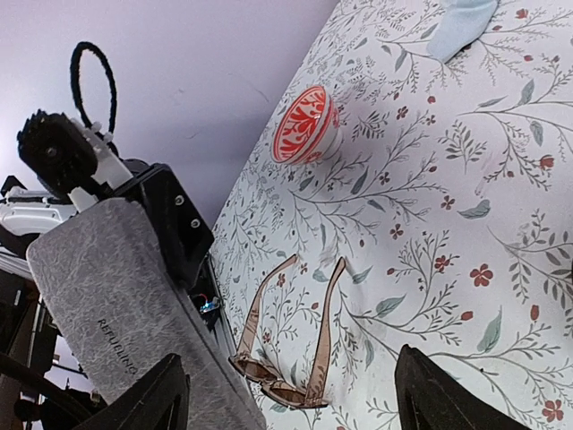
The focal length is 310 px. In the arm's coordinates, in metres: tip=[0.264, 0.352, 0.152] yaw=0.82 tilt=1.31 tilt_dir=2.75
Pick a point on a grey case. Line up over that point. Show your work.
Grey case: at (118, 311)
Going straight down, the gripper lands at: (466, 372)
Offset right in the picture ≈ -0.058 m
Offset up in the picture ≈ 0.024 m
Picture right, in the arm's axes = (cos(yaw), sin(yaw)) = (cos(0.82), sin(0.82)) = (0.682, 0.731)
Picture up, in the arm's axes = (-sin(yaw), cos(yaw)) = (-0.731, 0.682)
Move = offset right * picture right + offset up * picture up = -0.058 * (0.682, 0.731) + 0.024 * (-0.731, 0.682) = (-0.057, -0.026) m
Target = tip + move = (0.264, 0.352) + (-0.057, -0.026) = (0.207, 0.326) m
Distance to move = sqrt((-0.057)^2 + (-0.026)^2) = 0.063 m
Already lined up (within 0.02 m)? 0.063 >= 0.02, so no
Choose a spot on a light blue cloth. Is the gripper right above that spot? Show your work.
Light blue cloth: at (464, 22)
Going straight down, the gripper lands at: (466, 372)
Offset right in the picture ≈ 0.151 m
Offset up in the picture ≈ 0.288 m
Picture right, in the arm's axes = (cos(yaw), sin(yaw)) = (cos(0.82), sin(0.82)) = (0.682, 0.731)
Picture up, in the arm's axes = (-sin(yaw), cos(yaw)) = (-0.731, 0.682)
Move = offset right * picture right + offset up * picture up = 0.151 * (0.682, 0.731) + 0.288 * (-0.731, 0.682) = (-0.108, 0.307) m
Target = tip + move = (0.264, 0.352) + (-0.108, 0.307) = (0.156, 0.659) m
Distance to move = sqrt((-0.108)^2 + 0.307^2) = 0.325 m
Lined up (within 0.02 m)? 0.325 >= 0.02, so no
